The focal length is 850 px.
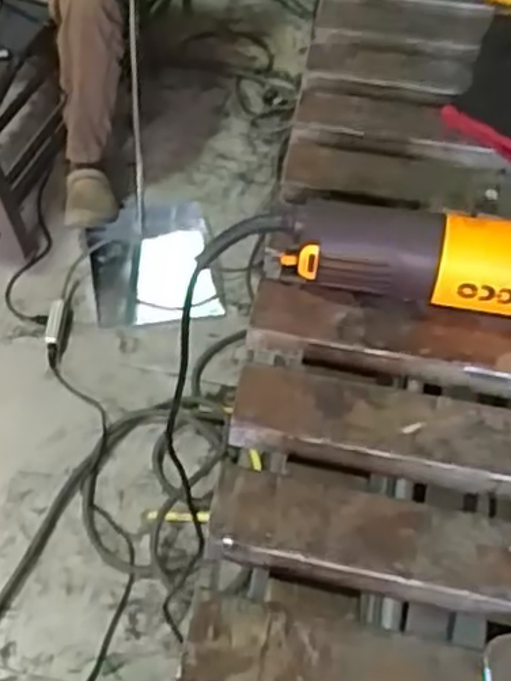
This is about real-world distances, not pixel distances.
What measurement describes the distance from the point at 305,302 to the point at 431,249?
8.6cm

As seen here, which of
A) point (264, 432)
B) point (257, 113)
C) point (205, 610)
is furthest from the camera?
point (257, 113)

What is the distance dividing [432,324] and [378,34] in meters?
0.35

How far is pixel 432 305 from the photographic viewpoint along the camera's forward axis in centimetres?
56.9

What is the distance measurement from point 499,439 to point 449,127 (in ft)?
0.93

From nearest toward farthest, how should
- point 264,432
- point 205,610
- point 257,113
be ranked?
point 205,610 < point 264,432 < point 257,113

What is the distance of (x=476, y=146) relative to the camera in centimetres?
68.5

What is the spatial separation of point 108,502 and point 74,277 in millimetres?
561

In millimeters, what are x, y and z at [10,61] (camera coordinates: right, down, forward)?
(-455, -516, 1524)

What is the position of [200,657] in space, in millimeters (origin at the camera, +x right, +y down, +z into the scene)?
(-28, 154, 412)

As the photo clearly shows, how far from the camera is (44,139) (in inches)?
77.67

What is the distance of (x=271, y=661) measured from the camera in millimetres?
415

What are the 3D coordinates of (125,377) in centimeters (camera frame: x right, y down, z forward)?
(-25.2, 7.0, 161.1)

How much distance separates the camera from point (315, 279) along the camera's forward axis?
0.57 meters

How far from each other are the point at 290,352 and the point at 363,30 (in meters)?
0.38

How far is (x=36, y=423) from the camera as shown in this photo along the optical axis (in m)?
1.53

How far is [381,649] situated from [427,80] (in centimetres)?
51.1

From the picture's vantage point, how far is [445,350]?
55.7 cm

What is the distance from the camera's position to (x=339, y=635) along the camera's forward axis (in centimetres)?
42.9

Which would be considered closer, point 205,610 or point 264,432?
point 205,610

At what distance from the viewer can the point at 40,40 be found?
1655 millimetres
